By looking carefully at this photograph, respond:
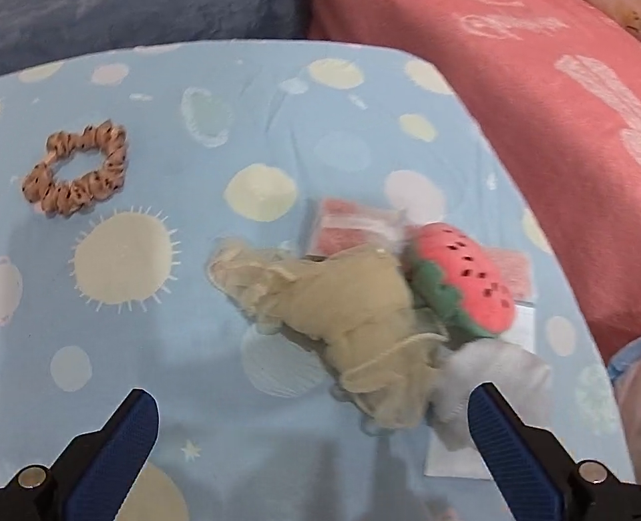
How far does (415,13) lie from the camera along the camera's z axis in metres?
0.414

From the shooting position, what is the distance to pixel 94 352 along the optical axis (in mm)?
186

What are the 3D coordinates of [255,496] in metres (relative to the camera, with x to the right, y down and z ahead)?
(-0.030, 0.110, 0.168)

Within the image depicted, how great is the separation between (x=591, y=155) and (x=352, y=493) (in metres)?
0.362

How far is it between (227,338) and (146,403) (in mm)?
105

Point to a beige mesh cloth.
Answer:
(348, 320)

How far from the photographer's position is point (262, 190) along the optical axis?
258 millimetres

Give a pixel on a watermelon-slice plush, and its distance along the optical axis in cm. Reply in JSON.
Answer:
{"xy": [461, 279], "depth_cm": 19.8}

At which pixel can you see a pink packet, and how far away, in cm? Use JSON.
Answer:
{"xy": [348, 228], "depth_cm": 22.4}

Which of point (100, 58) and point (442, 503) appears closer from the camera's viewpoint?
point (442, 503)

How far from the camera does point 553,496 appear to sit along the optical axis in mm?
63

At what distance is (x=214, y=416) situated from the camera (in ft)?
0.604

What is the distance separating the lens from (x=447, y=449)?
0.636ft

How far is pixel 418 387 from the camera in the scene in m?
0.182

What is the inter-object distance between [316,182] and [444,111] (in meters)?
0.165

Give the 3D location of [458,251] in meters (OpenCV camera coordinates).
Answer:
(0.072, -0.005, 0.205)

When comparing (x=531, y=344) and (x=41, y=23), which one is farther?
(x=41, y=23)

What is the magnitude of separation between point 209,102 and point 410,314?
0.725ft

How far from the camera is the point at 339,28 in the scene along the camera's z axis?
0.526 metres

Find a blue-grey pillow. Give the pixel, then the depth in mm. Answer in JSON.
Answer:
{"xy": [95, 5], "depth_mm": 396}

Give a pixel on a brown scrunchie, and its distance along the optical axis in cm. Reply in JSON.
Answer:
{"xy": [78, 168], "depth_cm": 24.2}

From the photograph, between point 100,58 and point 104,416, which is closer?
point 104,416
